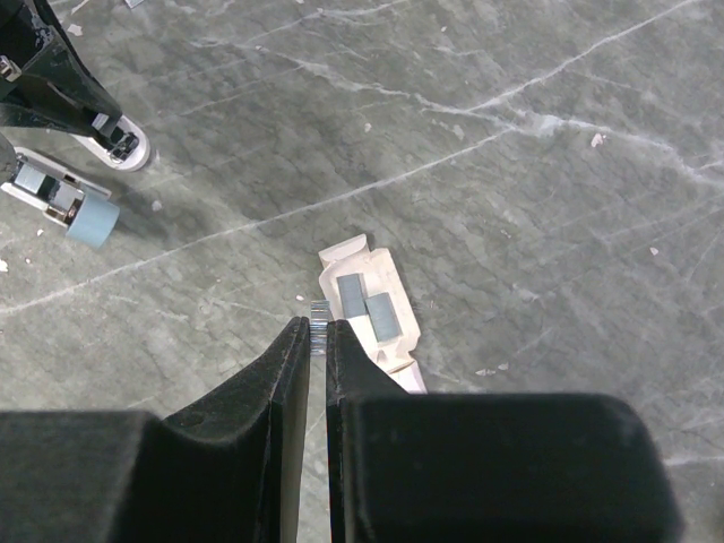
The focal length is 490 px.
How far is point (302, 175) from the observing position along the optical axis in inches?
11.30

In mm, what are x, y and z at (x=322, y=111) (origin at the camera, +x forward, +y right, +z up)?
(288, -23, 94)

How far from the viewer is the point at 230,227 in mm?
283

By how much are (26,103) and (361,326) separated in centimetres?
19.6

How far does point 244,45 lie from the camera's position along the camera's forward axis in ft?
0.93

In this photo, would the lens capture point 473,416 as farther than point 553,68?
No

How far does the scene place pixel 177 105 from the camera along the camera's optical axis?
27.9cm

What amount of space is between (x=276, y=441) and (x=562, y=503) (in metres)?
0.05

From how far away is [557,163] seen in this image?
30.3 centimetres

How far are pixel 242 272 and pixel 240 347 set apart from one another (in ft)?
0.14

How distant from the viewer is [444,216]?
0.30 metres

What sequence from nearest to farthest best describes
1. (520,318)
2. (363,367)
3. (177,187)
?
(363,367), (177,187), (520,318)

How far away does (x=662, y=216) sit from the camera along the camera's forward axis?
310 millimetres

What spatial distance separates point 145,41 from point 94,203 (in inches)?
4.86

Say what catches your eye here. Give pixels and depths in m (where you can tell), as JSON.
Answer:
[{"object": "tiny silvery staple strip", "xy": [316, 312]}, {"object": "open white carton", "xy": [382, 341], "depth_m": 0.289}]

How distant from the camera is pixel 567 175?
0.30 m

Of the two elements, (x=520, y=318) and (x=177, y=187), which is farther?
(x=520, y=318)

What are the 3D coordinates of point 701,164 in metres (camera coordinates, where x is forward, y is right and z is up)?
(0.312, 0.211, 0.066)
